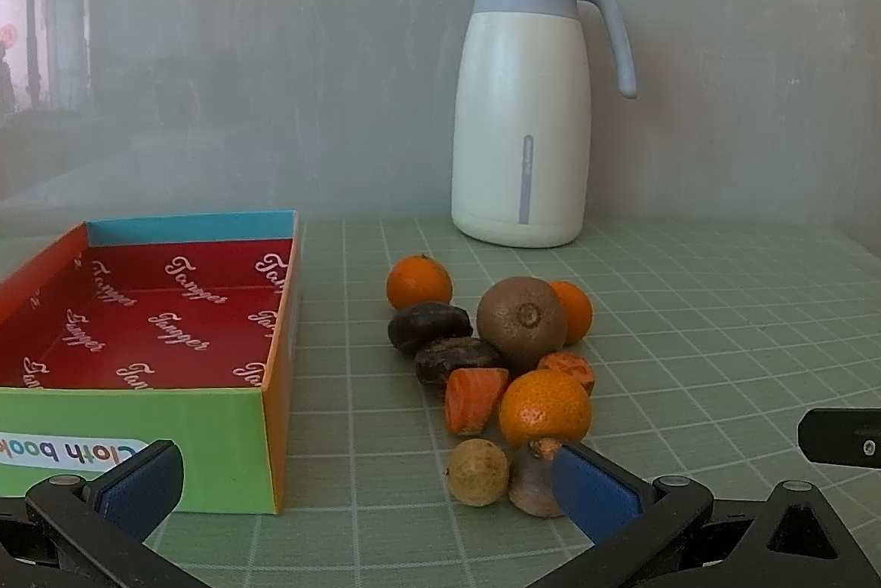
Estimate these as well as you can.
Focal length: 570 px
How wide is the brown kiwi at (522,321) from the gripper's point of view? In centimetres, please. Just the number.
4.5
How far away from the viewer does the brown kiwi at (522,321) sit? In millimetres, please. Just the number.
268
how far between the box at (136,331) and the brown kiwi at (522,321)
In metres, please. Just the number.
0.236
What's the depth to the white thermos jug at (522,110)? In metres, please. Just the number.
0.445
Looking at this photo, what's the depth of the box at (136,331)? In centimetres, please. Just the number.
34.2
